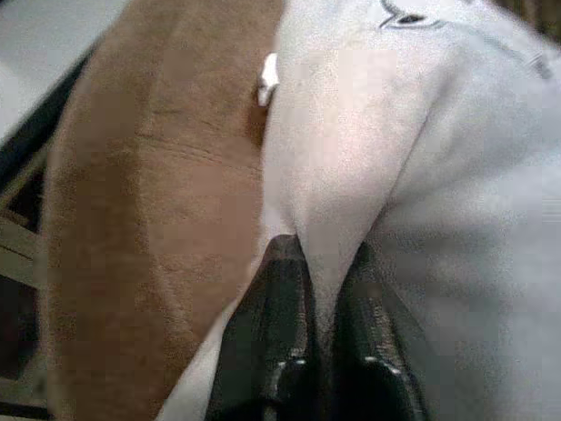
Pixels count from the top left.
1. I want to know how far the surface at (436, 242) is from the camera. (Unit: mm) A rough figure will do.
95 mm
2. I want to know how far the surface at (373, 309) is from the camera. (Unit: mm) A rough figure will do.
66 mm
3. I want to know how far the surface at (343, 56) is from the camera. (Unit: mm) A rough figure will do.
108 mm
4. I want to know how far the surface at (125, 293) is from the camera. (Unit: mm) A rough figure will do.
239 mm
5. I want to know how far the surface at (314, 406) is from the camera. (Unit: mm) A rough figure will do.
64 mm
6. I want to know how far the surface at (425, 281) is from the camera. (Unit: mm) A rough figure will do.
96 mm
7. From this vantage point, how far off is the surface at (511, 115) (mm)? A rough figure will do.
100 mm
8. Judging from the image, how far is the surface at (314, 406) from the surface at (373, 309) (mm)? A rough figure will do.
20 mm
